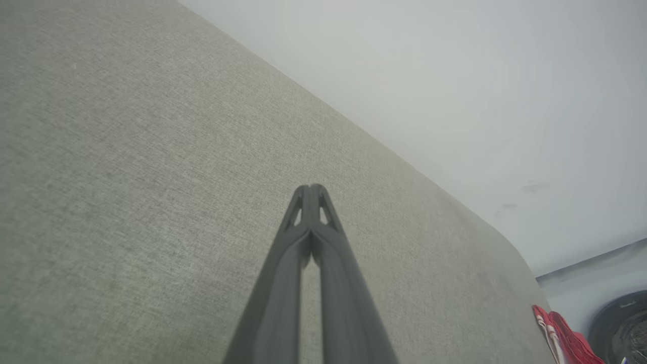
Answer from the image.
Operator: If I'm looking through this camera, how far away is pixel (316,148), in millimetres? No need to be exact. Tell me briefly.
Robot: 316 mm.
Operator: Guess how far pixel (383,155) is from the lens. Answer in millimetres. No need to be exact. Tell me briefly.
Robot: 434 mm, roughly.
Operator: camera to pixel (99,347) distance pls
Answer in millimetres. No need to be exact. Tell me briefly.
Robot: Roughly 117 mm.
